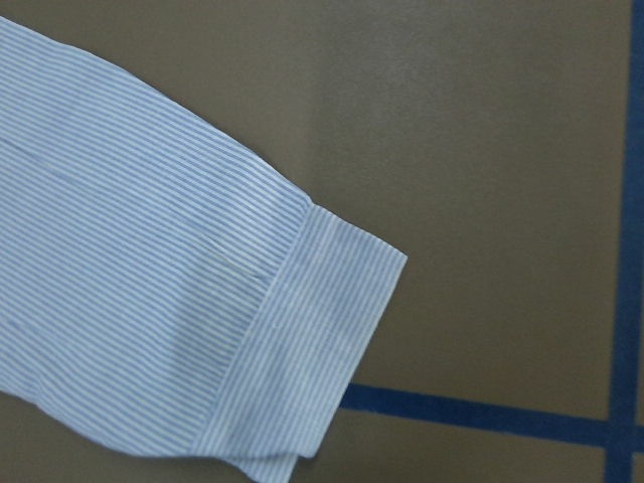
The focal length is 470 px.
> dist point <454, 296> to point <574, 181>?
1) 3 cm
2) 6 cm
2)
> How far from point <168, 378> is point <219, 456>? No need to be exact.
3 cm.
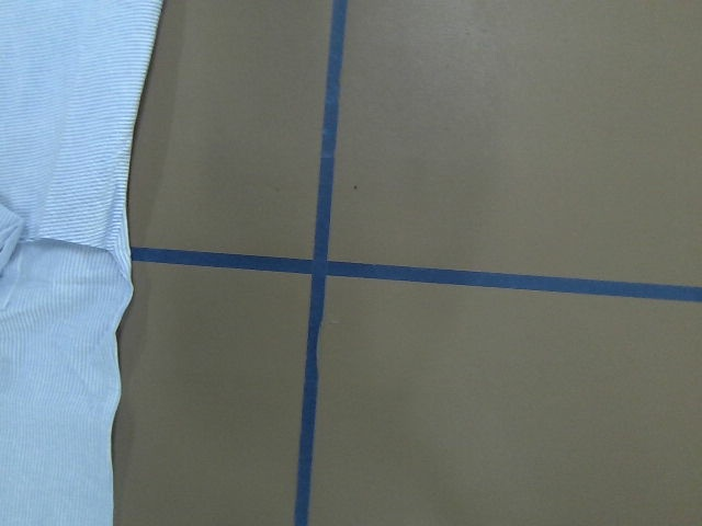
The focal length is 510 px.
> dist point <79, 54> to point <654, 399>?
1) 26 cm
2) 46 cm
2)
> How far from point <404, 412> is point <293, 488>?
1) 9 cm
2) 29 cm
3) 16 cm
1)
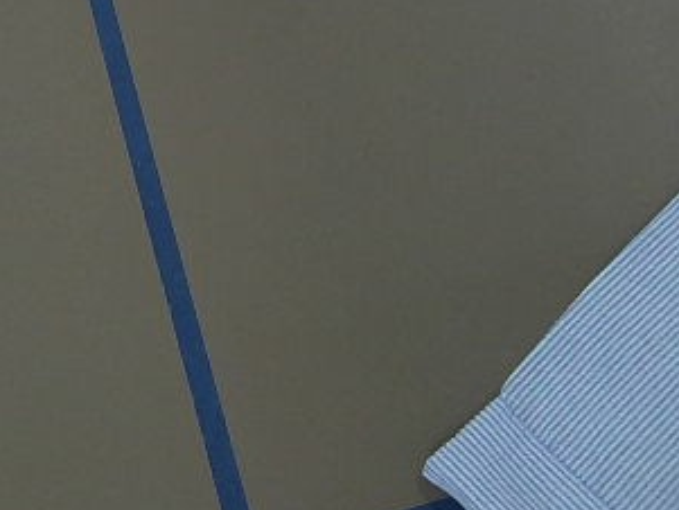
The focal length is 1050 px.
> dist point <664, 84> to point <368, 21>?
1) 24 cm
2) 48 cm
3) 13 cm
3)
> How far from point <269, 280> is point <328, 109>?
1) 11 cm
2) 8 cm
2)
